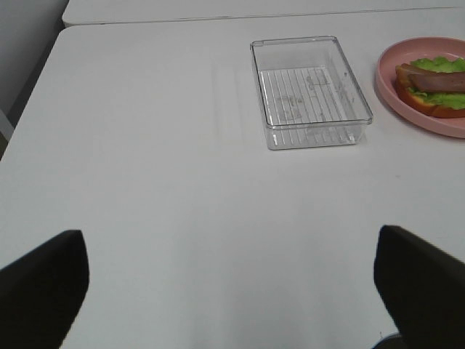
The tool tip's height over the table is 23.7 cm.
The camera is 35.0 cm above the table.
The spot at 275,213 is 0.0 cm above the table.
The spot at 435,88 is 3.4 cm above the table.
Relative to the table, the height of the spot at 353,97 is 3.1 cm.
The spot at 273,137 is 1.9 cm above the table.
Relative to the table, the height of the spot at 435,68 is 2.7 cm.
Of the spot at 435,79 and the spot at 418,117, the spot at 418,117 is lower.
